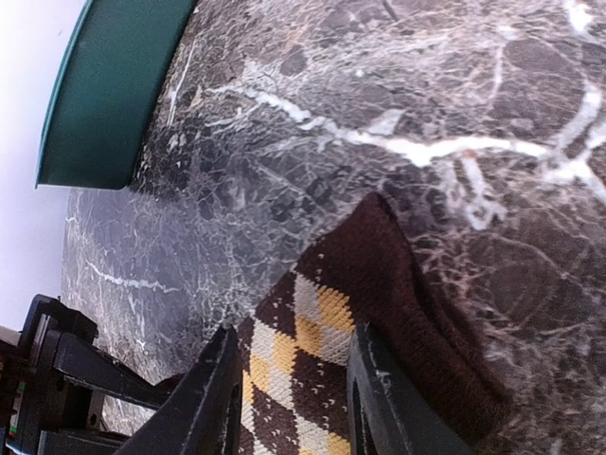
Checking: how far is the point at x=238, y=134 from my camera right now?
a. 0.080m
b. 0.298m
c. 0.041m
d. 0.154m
d.
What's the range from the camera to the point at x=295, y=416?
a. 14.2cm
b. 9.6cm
b.
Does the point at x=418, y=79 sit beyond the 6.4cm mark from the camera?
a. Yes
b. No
a.
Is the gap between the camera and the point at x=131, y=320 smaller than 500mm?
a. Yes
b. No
a.
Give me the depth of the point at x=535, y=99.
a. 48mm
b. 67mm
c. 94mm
b.
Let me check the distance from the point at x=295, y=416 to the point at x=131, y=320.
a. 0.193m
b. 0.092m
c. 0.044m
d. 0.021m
a.
